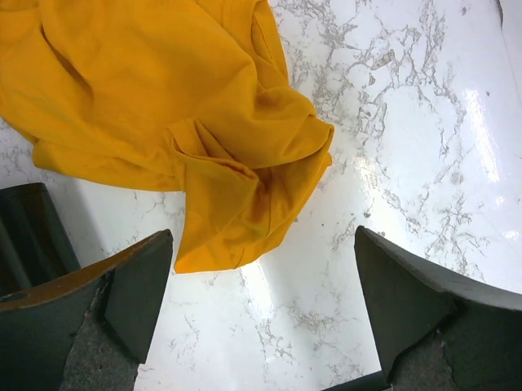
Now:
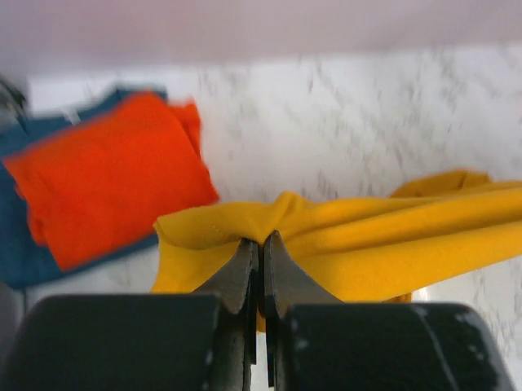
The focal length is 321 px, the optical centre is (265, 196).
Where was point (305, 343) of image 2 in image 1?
on the gripper
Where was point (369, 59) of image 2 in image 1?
out of view
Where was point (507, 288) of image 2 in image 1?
out of view
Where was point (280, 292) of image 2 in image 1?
on the gripper
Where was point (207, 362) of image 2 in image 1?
on the gripper
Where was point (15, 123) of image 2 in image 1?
out of view
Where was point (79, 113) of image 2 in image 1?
out of view
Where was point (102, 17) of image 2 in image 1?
out of view
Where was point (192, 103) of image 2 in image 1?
out of view
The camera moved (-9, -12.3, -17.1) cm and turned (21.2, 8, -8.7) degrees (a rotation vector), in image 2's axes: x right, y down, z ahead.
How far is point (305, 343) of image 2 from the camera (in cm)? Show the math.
In image 1: it moves with the camera, so can't triangulate
Estimated depth ≈ 3.2 cm
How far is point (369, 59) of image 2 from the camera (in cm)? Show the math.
In image 1: out of view, so can't triangulate
Estimated depth ≈ 61.0 cm
